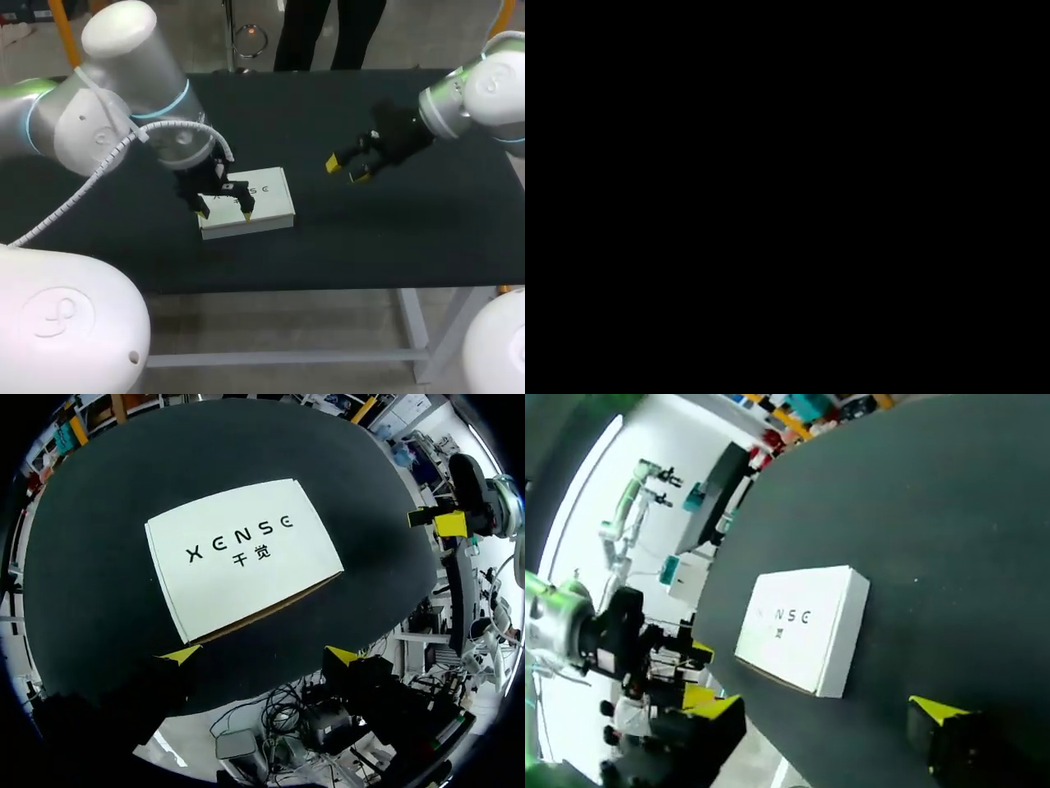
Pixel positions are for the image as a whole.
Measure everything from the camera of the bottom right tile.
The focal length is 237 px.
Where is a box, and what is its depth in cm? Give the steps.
Location: (802, 627)
Endpoints: (786, 682), (816, 568)
Apparent size = √((816 - 786)² + (682 - 568)²) = 118 px
True size ≈ 14.7 cm
Depth = focal length · true size / apparent size = 237 · 14.7 / 118 = 29.5 cm
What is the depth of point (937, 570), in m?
0.23
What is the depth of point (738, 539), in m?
0.66
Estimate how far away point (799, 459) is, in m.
0.57
